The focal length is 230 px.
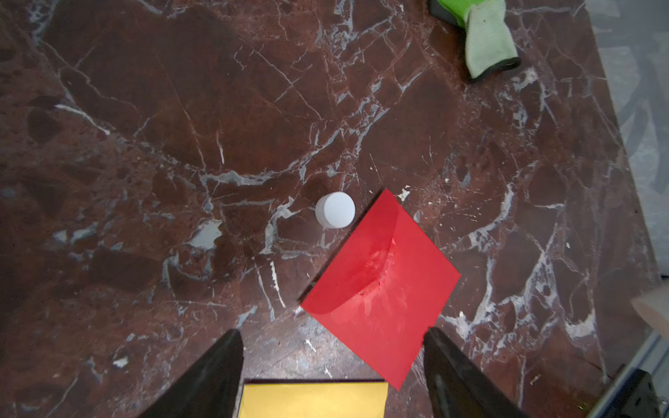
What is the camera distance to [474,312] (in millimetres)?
227

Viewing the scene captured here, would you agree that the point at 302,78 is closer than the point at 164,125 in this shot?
No

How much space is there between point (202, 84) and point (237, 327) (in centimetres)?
15.4

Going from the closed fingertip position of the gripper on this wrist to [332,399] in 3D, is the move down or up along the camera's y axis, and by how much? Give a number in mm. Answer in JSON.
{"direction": "down", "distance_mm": 80}

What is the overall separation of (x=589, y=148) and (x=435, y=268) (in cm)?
30.8

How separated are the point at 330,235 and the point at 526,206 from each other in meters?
0.236

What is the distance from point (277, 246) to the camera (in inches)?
6.58

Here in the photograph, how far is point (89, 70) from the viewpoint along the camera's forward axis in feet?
0.448

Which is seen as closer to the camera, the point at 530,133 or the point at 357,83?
the point at 357,83

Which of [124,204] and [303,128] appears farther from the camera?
[303,128]

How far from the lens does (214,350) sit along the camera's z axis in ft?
0.266

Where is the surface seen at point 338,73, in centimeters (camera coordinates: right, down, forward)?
(0.5, -10.4, 19.3)

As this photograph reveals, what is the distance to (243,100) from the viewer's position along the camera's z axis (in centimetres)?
16.6

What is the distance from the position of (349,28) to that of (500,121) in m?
0.190

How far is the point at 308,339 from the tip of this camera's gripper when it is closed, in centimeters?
8.6

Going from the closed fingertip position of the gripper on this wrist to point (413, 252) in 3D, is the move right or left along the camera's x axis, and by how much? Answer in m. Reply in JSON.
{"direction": "right", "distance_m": 0.070}

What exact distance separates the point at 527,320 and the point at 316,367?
23.6 centimetres

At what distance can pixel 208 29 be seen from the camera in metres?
0.161

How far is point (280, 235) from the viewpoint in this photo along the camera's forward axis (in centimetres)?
16.8

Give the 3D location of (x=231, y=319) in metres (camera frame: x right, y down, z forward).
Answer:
(-0.066, 0.069, 0.153)

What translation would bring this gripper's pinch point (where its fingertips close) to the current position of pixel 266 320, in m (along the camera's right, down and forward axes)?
(-0.046, 0.022, 0.065)

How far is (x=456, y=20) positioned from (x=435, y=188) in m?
0.162

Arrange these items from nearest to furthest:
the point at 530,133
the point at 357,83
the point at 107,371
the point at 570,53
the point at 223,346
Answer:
the point at 223,346, the point at 107,371, the point at 357,83, the point at 530,133, the point at 570,53

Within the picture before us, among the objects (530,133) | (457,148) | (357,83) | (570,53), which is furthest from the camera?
(570,53)

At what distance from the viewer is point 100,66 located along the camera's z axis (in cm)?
13.9

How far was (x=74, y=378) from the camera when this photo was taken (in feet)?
0.411

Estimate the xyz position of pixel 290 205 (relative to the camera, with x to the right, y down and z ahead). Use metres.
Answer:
(-0.031, -0.002, 0.172)
